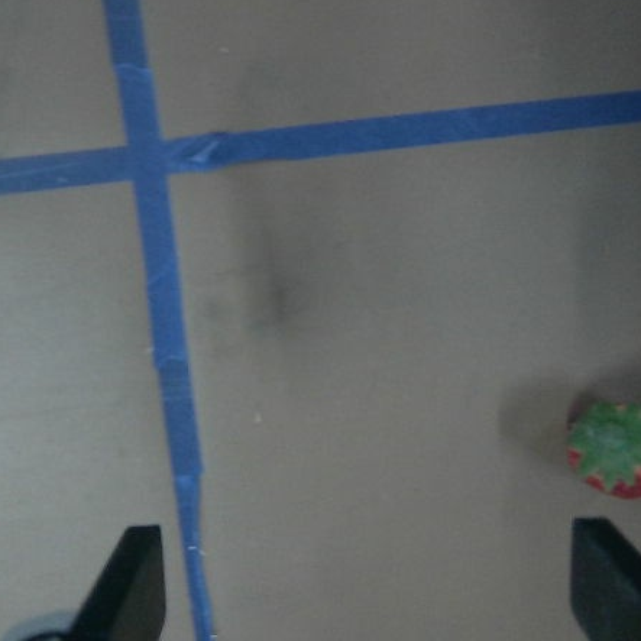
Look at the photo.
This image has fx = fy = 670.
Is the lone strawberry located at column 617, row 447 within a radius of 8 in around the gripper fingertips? yep
